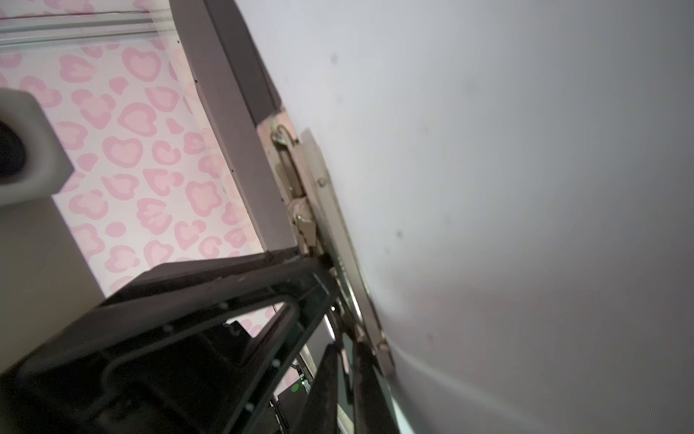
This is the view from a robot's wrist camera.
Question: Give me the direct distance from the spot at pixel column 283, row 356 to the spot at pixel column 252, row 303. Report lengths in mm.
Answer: Somewhere around 21mm.

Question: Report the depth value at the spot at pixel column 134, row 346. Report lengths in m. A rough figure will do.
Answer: It's roughly 0.07m from the lens.

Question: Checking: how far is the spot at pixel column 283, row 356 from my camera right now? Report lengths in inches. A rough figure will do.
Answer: About 3in.

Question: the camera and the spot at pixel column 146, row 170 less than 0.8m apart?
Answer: Yep.

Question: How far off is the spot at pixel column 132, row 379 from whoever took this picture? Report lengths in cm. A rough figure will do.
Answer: About 7cm.

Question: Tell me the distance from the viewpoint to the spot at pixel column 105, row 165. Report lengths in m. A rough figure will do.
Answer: Estimated at 0.55m.

